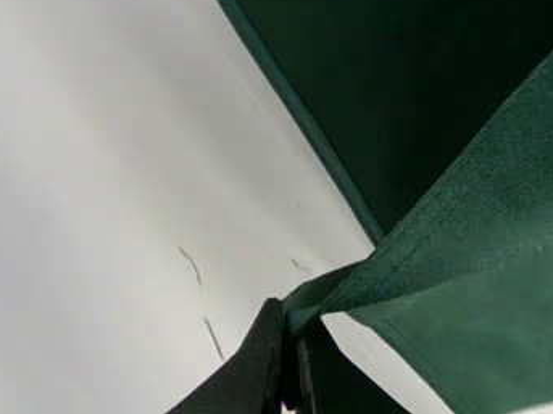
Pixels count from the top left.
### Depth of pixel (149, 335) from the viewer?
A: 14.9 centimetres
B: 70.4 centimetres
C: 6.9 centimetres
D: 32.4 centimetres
D: 32.4 centimetres

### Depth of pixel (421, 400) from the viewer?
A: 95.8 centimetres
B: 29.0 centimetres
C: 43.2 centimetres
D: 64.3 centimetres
B: 29.0 centimetres

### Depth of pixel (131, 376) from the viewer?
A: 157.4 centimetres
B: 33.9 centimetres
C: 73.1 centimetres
B: 33.9 centimetres

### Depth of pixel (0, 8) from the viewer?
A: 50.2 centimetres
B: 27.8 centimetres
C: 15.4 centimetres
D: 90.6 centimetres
B: 27.8 centimetres

